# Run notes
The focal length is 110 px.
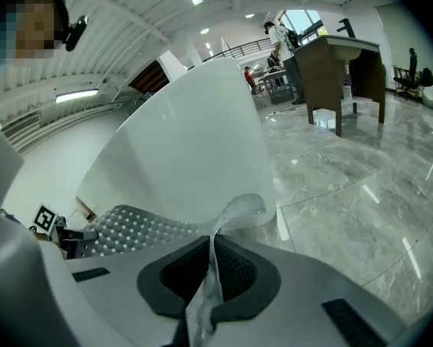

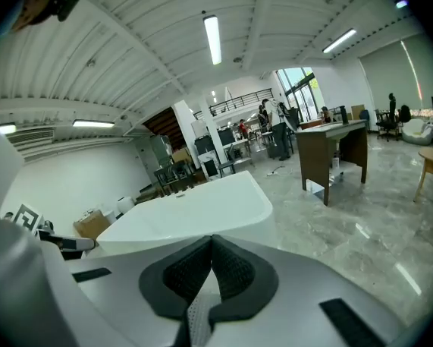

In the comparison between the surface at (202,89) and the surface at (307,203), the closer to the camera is the surface at (307,203).
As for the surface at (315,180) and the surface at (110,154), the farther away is the surface at (110,154).
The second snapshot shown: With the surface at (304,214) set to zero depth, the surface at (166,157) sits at 265.3 centimetres.
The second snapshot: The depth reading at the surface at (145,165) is 450.9 centimetres.
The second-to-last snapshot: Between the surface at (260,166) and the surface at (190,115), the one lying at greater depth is the surface at (260,166).
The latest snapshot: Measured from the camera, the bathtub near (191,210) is 108.3 centimetres away.
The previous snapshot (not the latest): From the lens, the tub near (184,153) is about 30.6 centimetres away.
